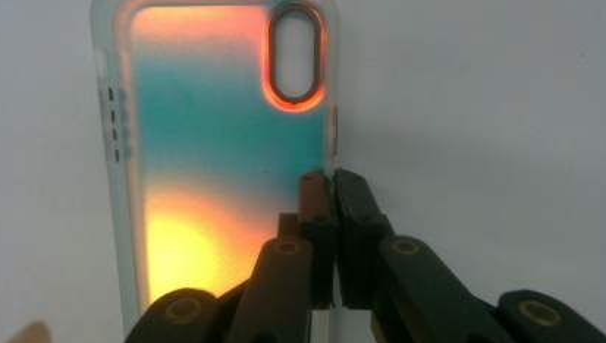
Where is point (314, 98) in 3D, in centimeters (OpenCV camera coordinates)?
(0.3, -2.0, 9.0)

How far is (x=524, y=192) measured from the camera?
0.115 meters

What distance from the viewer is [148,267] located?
113 millimetres

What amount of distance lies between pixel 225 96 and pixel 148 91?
0.90 inches

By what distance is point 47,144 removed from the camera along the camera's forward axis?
0.118 m

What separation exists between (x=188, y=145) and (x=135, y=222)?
3.4 cm

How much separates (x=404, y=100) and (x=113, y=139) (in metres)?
0.095

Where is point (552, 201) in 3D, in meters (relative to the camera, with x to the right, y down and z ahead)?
(0.090, 0.011, 0.115)

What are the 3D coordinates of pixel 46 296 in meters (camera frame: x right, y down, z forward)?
(-0.109, 0.053, 0.134)

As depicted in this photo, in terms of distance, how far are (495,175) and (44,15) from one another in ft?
0.546

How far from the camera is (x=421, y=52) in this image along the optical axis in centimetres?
10.6

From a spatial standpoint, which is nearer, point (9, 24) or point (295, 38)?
point (295, 38)

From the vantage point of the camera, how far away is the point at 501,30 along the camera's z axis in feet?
0.338

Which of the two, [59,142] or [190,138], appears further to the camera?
[59,142]

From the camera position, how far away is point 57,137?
0.117 meters

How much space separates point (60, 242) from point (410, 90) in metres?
0.147

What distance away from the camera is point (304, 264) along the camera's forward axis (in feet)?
0.201

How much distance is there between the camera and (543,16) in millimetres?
102

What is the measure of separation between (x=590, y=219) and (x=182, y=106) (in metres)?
0.145

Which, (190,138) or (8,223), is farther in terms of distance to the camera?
(8,223)

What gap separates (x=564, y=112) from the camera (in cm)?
10.8
